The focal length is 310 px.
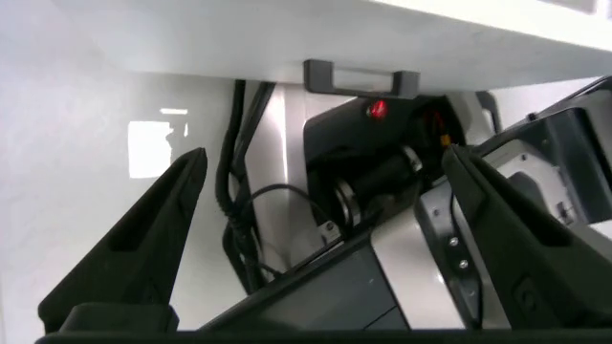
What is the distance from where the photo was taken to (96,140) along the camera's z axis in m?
0.508

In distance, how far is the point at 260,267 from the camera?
43.1 centimetres

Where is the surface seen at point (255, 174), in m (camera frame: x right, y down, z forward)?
(-0.071, -0.005, 0.435)

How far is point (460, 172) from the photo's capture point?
115mm

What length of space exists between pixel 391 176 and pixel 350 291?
0.971 ft

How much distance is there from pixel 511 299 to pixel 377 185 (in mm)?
441

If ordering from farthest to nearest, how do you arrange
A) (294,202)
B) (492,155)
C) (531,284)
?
(294,202), (492,155), (531,284)

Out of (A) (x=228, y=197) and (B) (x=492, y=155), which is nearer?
(B) (x=492, y=155)

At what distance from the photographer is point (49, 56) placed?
1.541 feet

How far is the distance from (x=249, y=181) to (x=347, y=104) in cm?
18.0

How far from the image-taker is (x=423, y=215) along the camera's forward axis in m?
0.264

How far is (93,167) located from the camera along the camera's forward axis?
0.512m

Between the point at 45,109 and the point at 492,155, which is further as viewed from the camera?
the point at 45,109

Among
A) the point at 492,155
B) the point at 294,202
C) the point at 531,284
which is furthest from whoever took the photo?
the point at 294,202

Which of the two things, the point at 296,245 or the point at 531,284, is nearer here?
the point at 531,284

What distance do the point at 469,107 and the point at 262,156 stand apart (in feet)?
1.177

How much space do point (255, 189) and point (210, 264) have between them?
0.269m

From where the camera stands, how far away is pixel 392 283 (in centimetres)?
27.3

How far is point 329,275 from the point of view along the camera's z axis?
26.4cm

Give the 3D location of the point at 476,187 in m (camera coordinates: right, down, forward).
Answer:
(0.057, 0.003, 0.104)

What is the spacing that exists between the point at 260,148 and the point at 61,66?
1.143 feet

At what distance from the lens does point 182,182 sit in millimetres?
107

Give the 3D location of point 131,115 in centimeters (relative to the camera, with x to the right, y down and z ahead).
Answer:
(-29.6, -10.7, 52.2)
